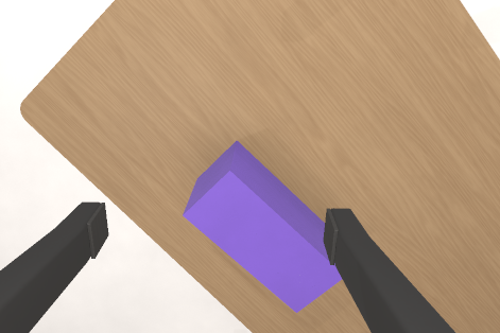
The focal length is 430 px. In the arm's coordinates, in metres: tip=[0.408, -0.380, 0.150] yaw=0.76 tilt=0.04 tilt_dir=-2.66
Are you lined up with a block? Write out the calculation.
Block: pixel (262, 227)
Going straight down, the gripper lands at: (243, 104)
Offset right in the picture ≈ 0.019 m
Offset up in the picture ≈ -0.070 m
Picture right, in the arm's axes = (cos(yaw), sin(yaw)) = (cos(0.76), sin(0.76)) = (0.725, 0.689)
Picture up, in the arm's axes = (-sin(yaw), cos(yaw)) = (-0.689, 0.725)
Move = offset right × picture right + offset up × picture up = 0.019 × (0.725, 0.689) + (-0.070) × (-0.689, 0.725) = (0.062, -0.038) m
Target = tip + move = (0.408, -0.380) + (0.062, -0.038) = (0.470, -0.418) m
Distance to move = √(0.062² + (-0.038)²) = 0.073 m
Lined up (within 0.02 m)? 0.073 ≥ 0.02, so no
